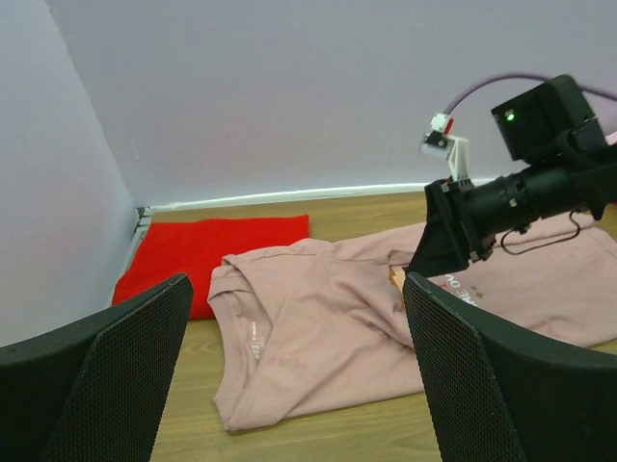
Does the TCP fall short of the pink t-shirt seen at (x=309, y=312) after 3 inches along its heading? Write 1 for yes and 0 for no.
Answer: 1
